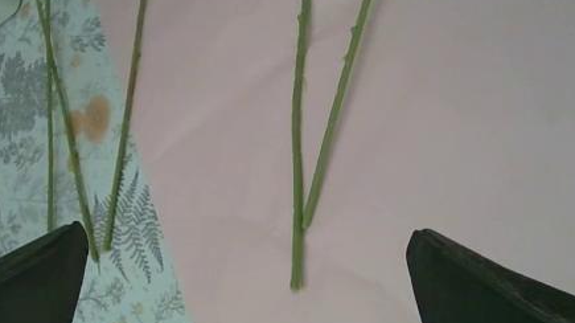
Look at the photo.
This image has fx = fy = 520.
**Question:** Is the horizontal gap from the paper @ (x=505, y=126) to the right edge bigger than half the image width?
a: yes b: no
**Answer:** b

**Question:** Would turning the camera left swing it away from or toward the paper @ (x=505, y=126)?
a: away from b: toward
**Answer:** a

